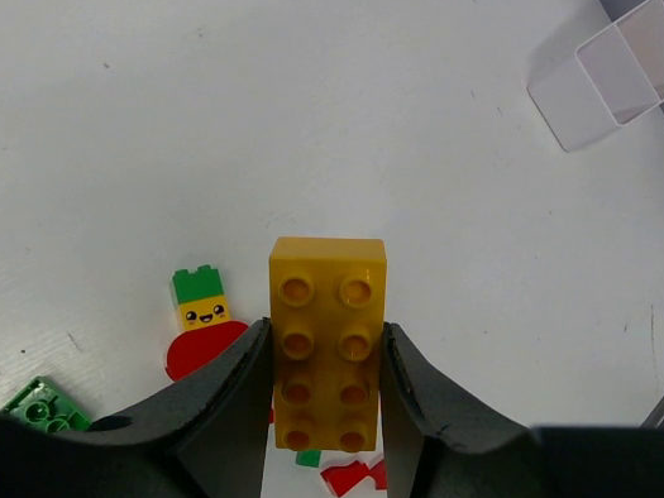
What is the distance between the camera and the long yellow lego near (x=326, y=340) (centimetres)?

About 13.8 cm

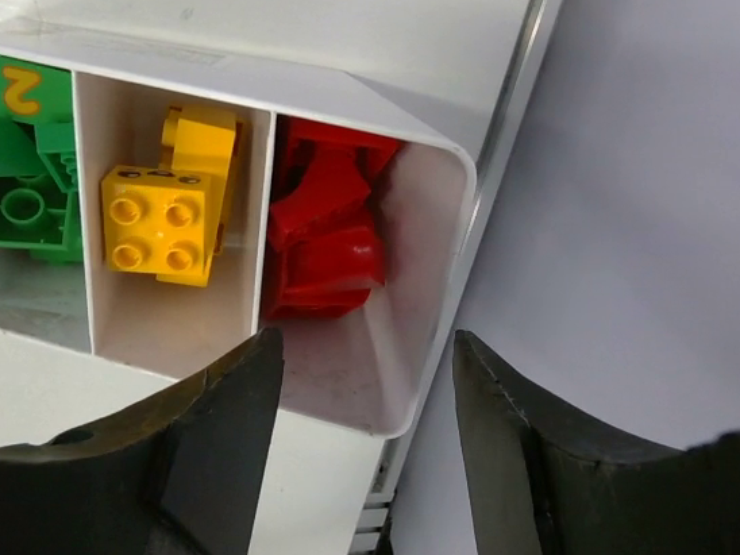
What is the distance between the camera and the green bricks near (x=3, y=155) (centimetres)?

About 16.9 cm

